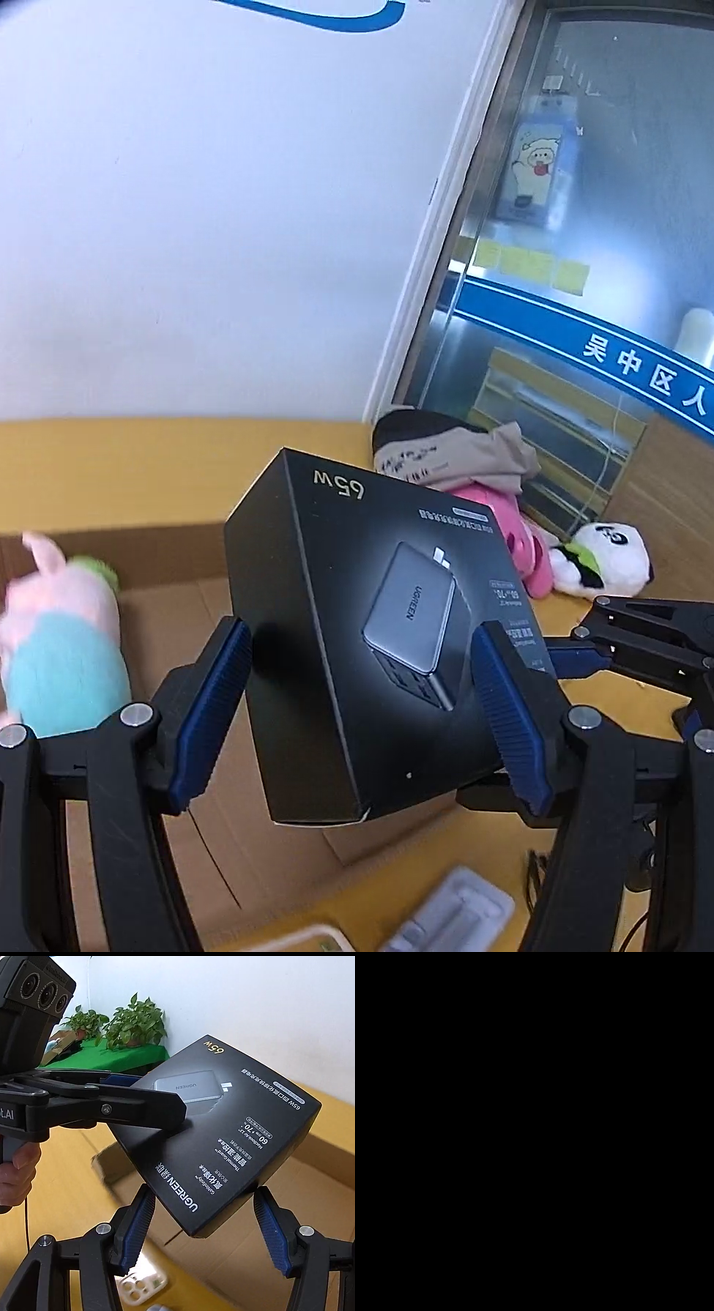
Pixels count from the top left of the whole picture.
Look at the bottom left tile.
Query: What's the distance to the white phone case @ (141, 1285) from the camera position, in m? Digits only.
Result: 0.241
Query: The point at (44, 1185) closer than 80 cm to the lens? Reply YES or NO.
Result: YES
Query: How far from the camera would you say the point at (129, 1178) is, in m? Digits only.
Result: 0.407
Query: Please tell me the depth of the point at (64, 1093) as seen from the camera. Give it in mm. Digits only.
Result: 75
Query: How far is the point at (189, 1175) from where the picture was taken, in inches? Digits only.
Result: 3.7
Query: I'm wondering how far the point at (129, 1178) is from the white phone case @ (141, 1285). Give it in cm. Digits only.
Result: 21.2
